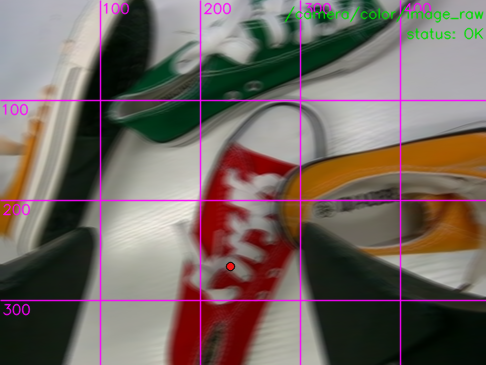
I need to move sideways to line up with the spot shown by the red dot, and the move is 1.9 centimetres to the right.
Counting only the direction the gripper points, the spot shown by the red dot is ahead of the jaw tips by 2.9 centimetres.
